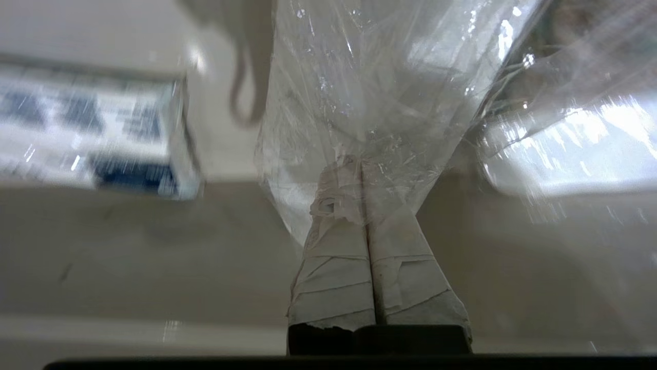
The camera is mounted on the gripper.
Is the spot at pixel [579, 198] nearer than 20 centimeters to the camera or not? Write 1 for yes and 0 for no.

0

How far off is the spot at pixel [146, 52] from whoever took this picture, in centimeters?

22.2 centimeters

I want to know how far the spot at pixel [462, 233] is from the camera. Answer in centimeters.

24.1 centimeters

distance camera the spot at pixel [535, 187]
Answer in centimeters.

25.1 centimeters

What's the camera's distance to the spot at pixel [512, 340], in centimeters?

20.0 centimeters

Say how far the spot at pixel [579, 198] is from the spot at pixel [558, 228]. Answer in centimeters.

3.2 centimeters

